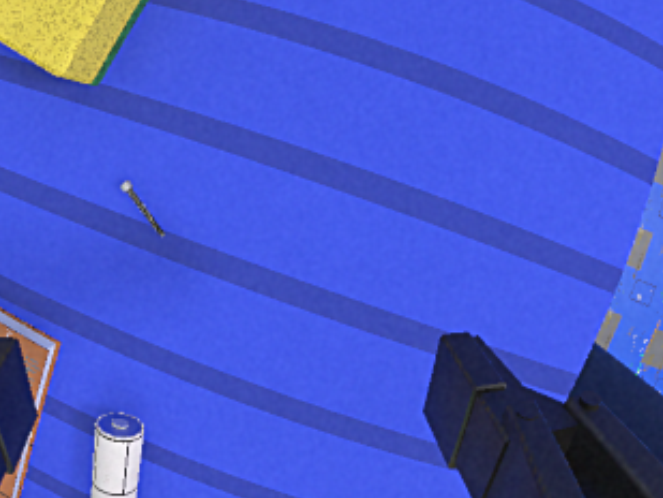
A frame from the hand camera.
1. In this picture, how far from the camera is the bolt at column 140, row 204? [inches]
7.6
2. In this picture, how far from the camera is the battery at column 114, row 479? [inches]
7.7
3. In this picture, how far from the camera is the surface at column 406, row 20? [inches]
7.3
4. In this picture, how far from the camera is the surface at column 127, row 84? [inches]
7.4
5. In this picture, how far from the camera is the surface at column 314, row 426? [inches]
8.4
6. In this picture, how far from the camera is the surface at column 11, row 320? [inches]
8.0
